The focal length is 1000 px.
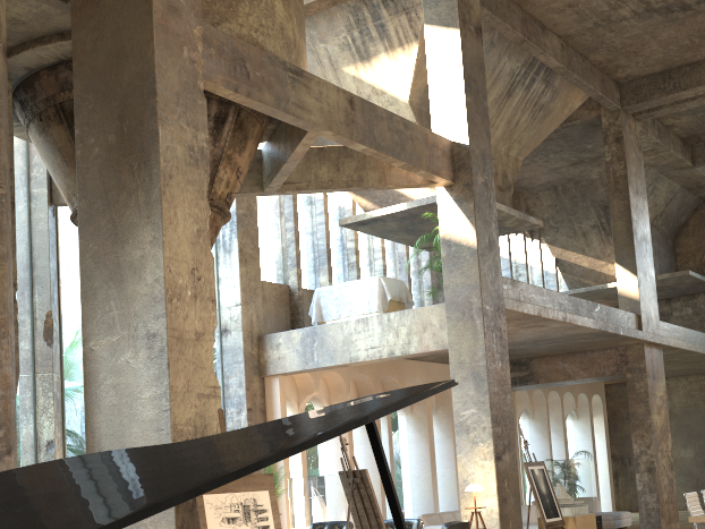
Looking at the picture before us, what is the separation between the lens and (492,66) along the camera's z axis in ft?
61.1

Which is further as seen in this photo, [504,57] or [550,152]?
[550,152]

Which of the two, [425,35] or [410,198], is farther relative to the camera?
[410,198]

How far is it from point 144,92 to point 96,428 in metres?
2.97

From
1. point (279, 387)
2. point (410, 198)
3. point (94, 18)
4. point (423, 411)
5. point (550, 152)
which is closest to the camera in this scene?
point (94, 18)

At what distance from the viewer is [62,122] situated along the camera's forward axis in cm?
1177

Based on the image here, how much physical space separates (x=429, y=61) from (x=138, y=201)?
7.84 m

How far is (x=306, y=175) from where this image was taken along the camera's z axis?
1481 cm

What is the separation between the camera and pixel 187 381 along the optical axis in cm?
840

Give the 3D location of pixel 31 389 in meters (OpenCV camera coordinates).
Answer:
(-12.65, 4.90, 38.79)

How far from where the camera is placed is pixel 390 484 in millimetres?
1862

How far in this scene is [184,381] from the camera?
8361mm

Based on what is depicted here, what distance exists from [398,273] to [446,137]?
689 cm

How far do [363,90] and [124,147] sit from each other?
30.7 ft

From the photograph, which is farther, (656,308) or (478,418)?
(656,308)

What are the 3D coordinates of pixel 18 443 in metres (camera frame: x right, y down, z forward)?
(-14.28, 7.65, 41.92)

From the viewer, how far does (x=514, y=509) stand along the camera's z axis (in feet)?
46.4

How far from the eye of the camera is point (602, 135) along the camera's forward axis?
75.4 ft

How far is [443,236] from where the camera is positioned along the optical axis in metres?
14.9

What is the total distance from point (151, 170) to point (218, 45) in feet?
9.04

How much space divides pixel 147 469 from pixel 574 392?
26.7 m

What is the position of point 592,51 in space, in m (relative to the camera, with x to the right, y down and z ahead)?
(4.62, -4.07, 19.80)

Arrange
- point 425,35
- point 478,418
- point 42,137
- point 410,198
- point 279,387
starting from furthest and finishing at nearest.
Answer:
point 410,198 → point 279,387 → point 425,35 → point 478,418 → point 42,137
